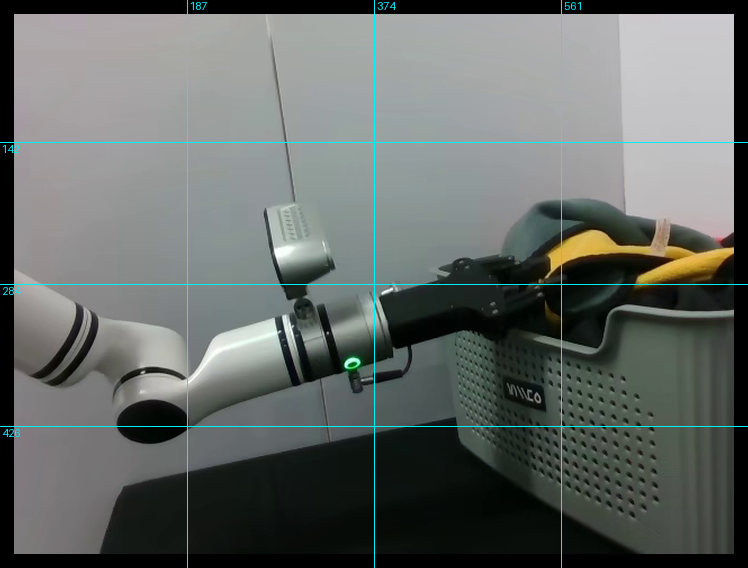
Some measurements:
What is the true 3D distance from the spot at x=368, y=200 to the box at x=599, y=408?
approx 34.7cm
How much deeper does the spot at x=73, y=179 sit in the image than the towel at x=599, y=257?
The spot at x=73, y=179 is 15.2cm farther back.
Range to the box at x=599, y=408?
Maybe 48.4cm.
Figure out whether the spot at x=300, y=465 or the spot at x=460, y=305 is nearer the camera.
The spot at x=460, y=305, it seems.
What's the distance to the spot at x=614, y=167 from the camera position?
78.9cm from the camera.
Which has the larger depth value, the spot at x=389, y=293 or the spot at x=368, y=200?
The spot at x=368, y=200 is the more distant one.
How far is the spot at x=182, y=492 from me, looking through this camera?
Around 67.9cm.
